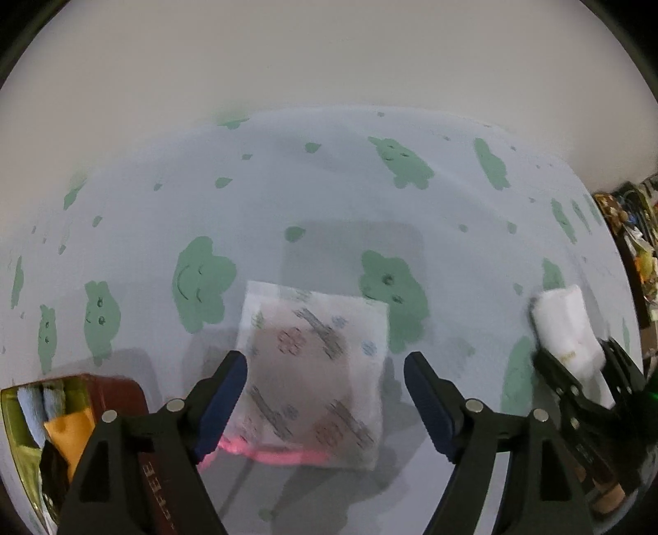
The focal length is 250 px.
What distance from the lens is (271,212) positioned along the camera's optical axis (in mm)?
168

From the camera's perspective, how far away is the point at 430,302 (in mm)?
155

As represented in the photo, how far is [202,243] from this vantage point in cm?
15.8

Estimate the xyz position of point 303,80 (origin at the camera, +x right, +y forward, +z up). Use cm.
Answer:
(-1.8, 17.2, 18.1)

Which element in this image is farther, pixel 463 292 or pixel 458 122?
pixel 458 122

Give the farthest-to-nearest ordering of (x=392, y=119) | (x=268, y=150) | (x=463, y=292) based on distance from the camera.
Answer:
(x=392, y=119) > (x=268, y=150) > (x=463, y=292)

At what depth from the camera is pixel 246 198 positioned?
0.17 meters

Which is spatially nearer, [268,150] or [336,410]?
[336,410]

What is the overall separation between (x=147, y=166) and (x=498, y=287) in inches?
12.76

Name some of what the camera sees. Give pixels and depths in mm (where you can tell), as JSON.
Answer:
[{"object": "white gauze sachet", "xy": [321, 329], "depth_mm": 144}, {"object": "dark red toffee tin", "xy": [123, 391], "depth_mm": 101}, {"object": "towel", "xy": [559, 313]}, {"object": "pink ribbon", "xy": [284, 455], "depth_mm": 117}, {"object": "cloud-print tablecloth", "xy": [329, 198], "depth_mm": 175}]

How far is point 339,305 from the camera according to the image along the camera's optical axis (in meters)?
0.15

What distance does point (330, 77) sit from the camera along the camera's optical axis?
6.85 inches

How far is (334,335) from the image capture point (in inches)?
5.64

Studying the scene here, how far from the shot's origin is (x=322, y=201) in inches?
6.82

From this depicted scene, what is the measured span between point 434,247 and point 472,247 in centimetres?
3.7

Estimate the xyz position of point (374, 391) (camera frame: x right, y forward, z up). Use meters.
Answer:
(0.029, 0.134, -0.063)

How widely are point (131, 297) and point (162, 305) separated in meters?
0.03

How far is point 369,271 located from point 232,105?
19.3cm
